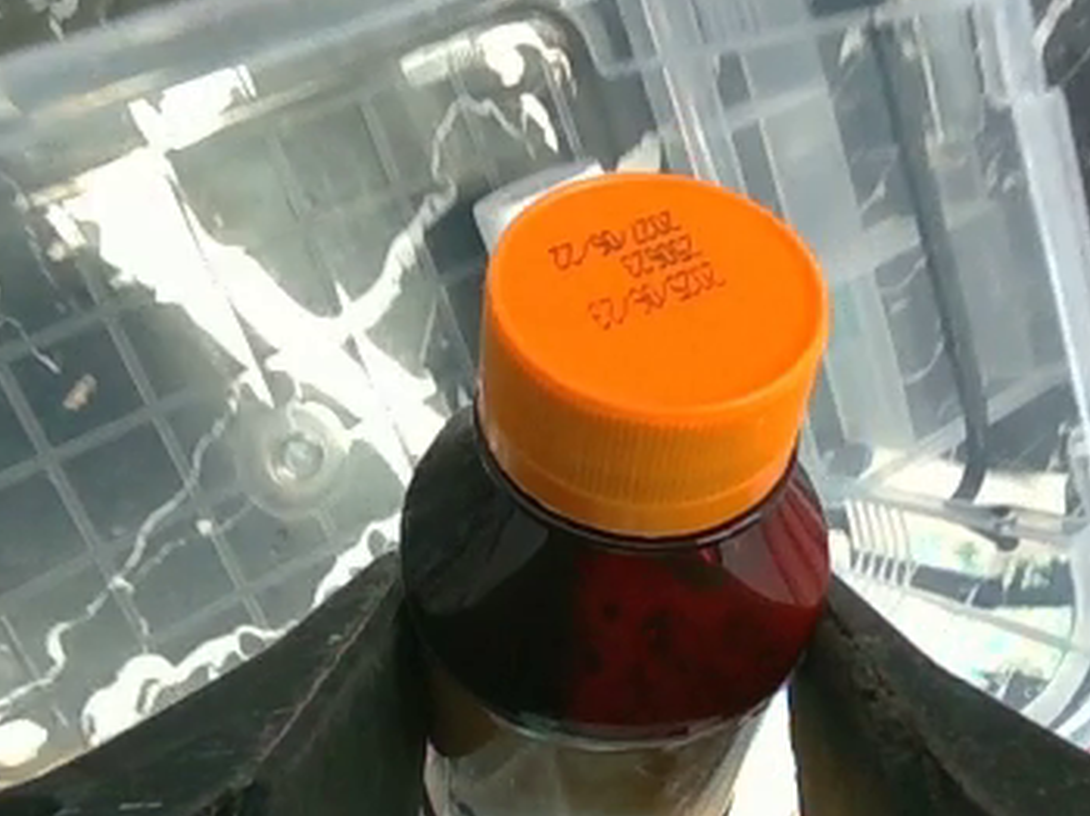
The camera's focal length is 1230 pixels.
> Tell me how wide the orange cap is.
2.8cm.
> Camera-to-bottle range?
10.6cm.
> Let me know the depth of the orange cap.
10.1cm.
